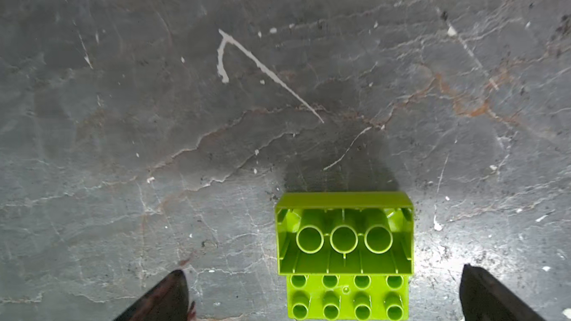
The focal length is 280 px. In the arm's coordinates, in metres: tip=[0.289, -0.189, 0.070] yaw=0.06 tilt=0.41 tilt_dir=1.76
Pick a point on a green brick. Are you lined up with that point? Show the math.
Green brick: pixel (346, 248)
Spot straight below the gripper: (329, 241)
Offset right in the picture ~ 0.008 m
Offset up in the picture ~ -0.002 m
Picture right, in the arm's axes = (cos(yaw), sin(yaw)) = (cos(0.06), sin(0.06)) = (0.998, 0.060)
Picture up, in the arm's axes = (-sin(yaw), cos(yaw)) = (-0.060, 0.998)
Move = offset right * picture right + offset up * picture up = 0.008 * (0.998, 0.060) + (-0.002) * (-0.060, 0.998) = (0.008, -0.002) m
New position = tip + move = (0.289, -0.189) + (0.008, -0.002) = (0.297, -0.191) m
Distance to move = sqrt(0.008**2 + (-0.002)**2) = 0.008 m
Lined up (within 0.02 m)? 0.008 < 0.02, so yes
